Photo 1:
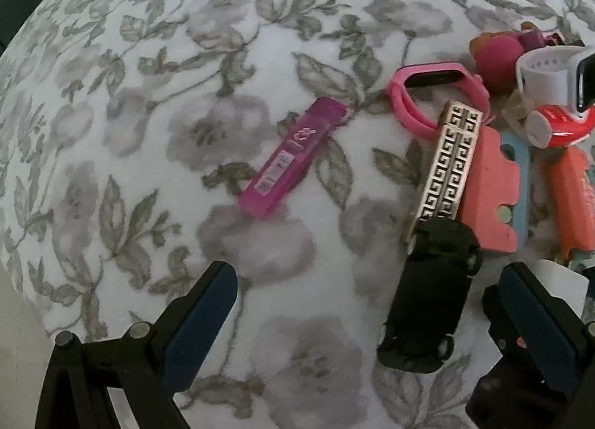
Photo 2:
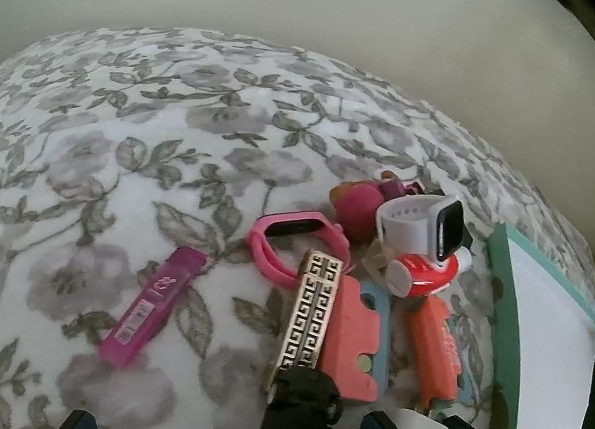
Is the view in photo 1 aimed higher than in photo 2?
No

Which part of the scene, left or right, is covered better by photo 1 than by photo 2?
Left

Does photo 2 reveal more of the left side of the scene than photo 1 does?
No

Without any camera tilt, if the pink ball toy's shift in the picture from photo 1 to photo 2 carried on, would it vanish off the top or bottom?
Bottom

